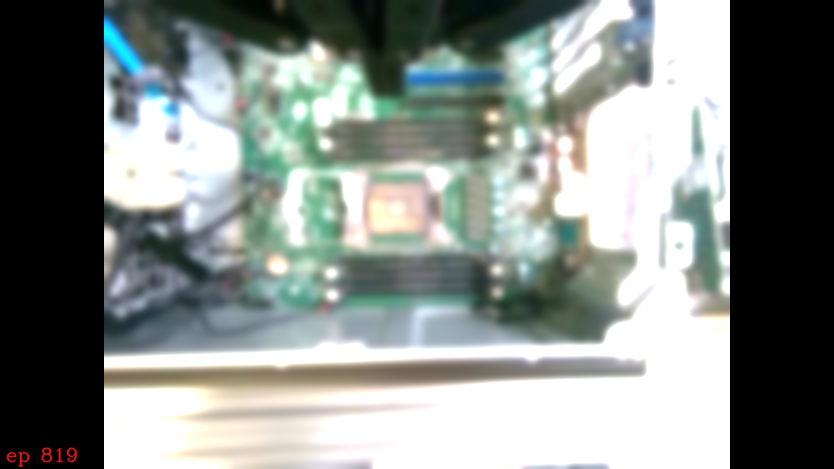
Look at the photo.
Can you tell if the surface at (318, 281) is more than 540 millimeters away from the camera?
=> Nope.
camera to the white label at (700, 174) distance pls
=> 298 millimeters.
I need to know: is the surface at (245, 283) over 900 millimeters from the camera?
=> Nope.
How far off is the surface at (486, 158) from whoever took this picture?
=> 356 millimeters.
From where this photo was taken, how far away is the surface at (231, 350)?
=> 229 millimeters.
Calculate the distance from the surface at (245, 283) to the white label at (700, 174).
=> 401 millimeters.
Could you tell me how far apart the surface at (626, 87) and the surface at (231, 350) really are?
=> 307 millimeters.
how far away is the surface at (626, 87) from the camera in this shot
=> 260 millimeters.
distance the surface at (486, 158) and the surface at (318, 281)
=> 194 millimeters.
